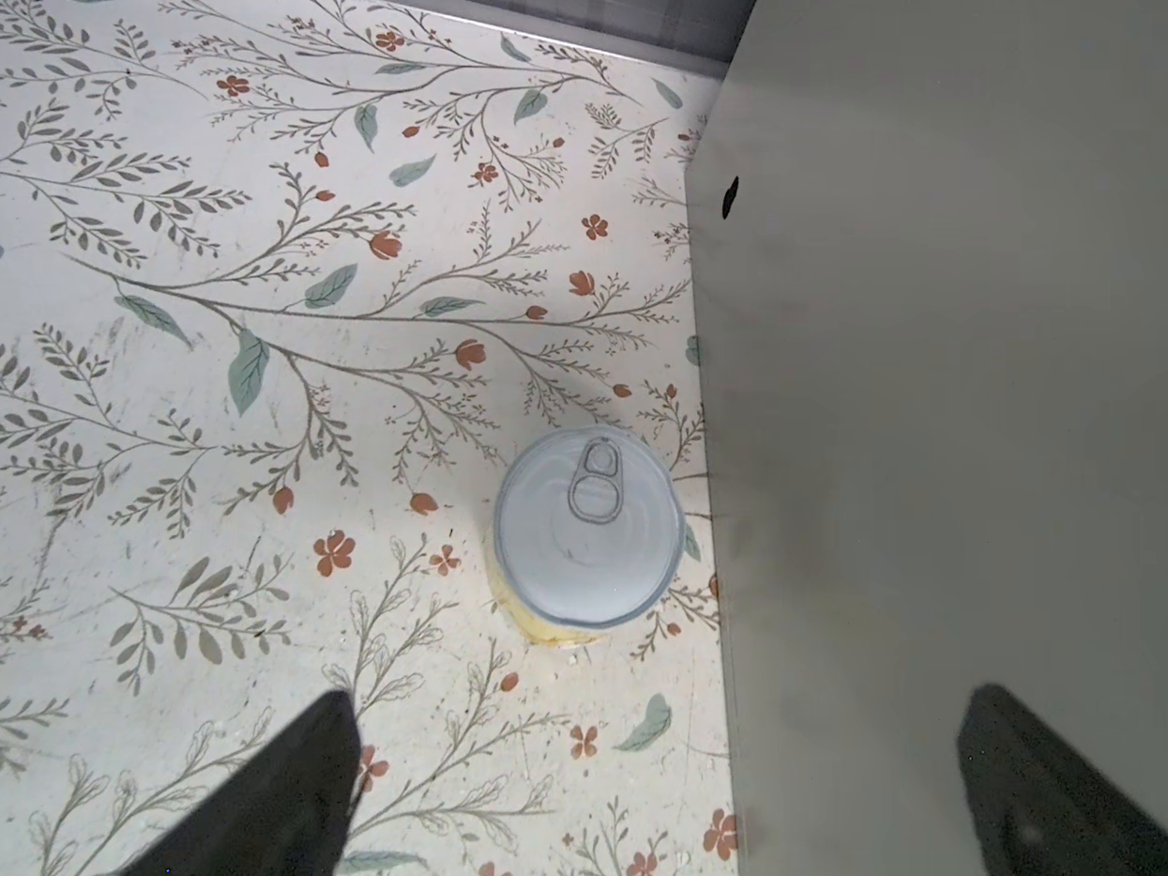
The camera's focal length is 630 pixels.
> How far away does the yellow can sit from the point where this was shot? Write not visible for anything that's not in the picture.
24.1 centimeters
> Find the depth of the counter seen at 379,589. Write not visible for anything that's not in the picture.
26.9 centimeters
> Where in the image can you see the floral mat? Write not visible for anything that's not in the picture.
99,288
